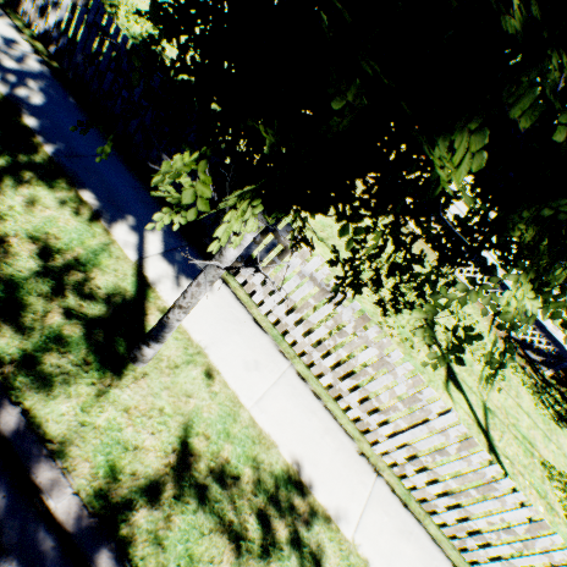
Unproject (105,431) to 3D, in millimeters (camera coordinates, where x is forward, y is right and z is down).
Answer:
(3218, -1546, 1284)

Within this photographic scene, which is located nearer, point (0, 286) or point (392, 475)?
point (0, 286)

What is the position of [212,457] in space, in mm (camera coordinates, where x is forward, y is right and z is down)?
(3761, -718, 1711)

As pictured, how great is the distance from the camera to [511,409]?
10.0 meters

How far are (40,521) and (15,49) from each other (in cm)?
647

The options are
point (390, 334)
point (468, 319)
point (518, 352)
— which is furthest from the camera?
point (518, 352)

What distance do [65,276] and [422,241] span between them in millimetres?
12818

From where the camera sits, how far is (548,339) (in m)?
13.7

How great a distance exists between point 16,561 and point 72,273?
2.52 metres

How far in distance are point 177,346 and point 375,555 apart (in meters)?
3.18

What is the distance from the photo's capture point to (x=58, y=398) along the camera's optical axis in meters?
3.11

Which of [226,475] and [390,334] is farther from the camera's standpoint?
[390,334]

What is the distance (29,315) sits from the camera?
3.36 meters

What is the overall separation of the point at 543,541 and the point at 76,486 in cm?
528

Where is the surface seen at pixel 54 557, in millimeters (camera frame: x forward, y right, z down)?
(2591, -1630, 1947)

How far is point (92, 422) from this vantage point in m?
3.19

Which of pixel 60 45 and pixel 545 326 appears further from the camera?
pixel 545 326

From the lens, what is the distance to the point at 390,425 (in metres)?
5.37

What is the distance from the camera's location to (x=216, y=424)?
13.2ft

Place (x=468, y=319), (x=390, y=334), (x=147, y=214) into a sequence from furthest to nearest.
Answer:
(x=468, y=319) → (x=390, y=334) → (x=147, y=214)

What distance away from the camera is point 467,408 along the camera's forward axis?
848cm

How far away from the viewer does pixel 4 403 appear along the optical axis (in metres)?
2.82

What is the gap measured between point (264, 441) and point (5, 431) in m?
2.53
